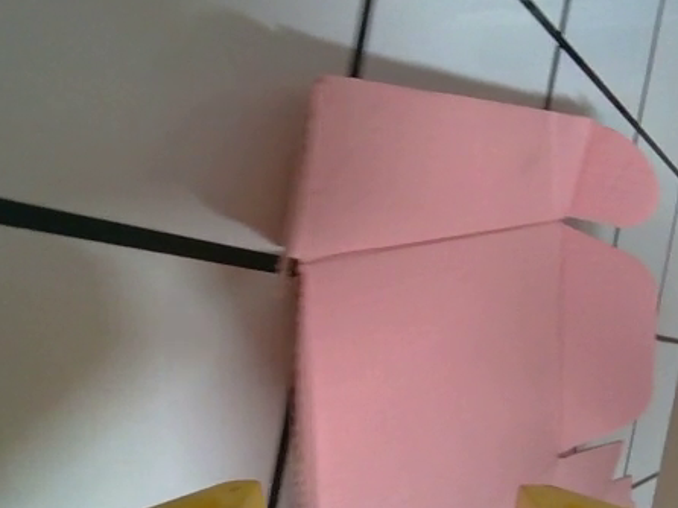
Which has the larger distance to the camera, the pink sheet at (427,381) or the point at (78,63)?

The pink sheet at (427,381) lies farther out.

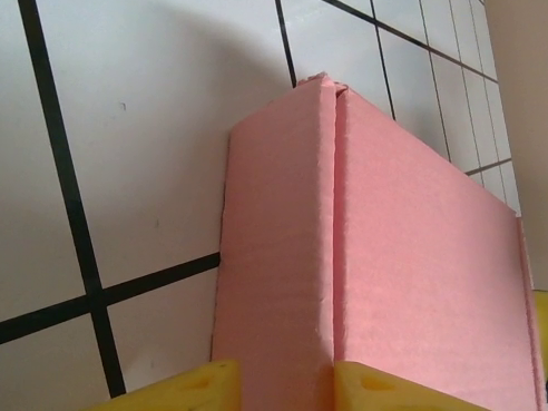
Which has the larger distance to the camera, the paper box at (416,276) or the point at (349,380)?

The paper box at (416,276) lies farther out.

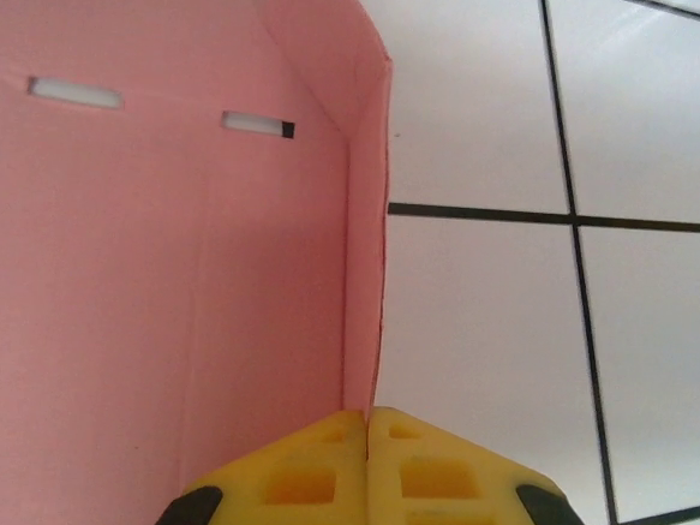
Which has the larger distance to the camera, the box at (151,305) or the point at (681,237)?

The point at (681,237) lies farther out.

